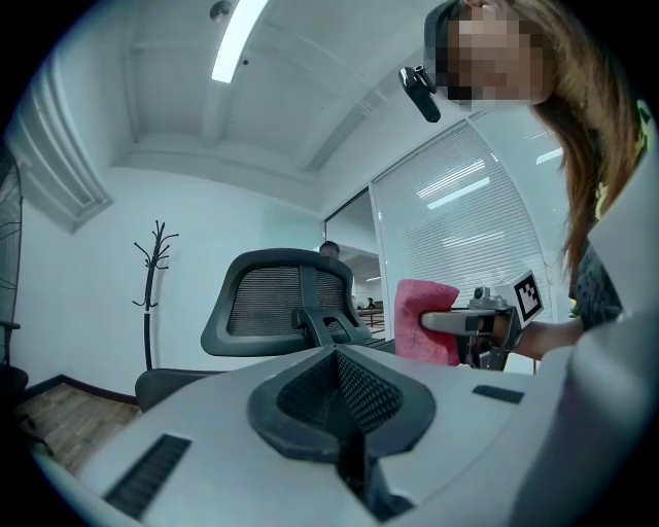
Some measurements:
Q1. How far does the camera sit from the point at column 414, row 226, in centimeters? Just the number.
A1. 114.5

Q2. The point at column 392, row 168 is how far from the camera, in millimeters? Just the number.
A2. 1343

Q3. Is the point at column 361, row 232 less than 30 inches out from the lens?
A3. no

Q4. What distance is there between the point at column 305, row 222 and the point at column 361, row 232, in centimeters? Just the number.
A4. 83.4

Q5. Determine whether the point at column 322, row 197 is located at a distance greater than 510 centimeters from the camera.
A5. no

